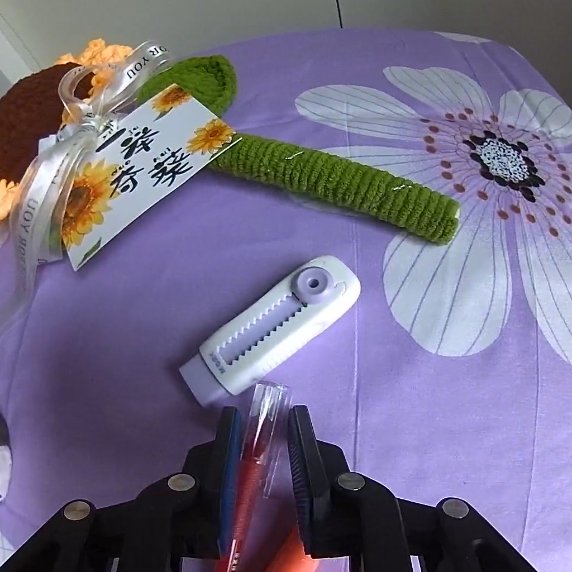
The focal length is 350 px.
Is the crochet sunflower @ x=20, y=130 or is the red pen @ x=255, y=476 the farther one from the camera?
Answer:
The crochet sunflower
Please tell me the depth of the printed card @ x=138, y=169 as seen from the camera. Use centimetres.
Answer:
~16.5 centimetres
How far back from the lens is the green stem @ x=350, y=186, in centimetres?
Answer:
~14.0 centimetres
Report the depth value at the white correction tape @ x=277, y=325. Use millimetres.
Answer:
~130 millimetres
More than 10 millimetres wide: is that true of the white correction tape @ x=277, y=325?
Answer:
Yes
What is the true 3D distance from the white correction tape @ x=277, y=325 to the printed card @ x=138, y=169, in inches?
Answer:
~4.6 inches
